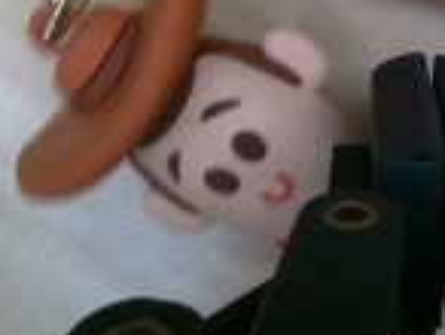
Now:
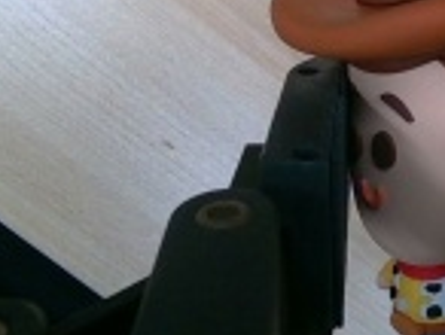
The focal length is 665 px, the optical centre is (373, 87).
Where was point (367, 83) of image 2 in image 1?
moved
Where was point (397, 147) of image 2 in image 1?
moved
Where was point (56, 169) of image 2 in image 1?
out of view
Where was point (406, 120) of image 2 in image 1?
moved
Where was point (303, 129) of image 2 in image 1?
on the gripper
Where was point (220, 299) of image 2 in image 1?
on the gripper
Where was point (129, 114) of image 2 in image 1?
out of view
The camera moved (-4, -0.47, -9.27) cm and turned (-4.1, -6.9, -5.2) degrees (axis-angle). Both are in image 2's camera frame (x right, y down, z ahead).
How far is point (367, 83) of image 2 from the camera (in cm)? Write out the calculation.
In image 1: it moved, so can't triangulate
Estimated depth ~ 9.7 cm
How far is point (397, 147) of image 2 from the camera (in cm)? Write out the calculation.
In image 1: it moved, so can't triangulate
Estimated depth ~ 9.4 cm
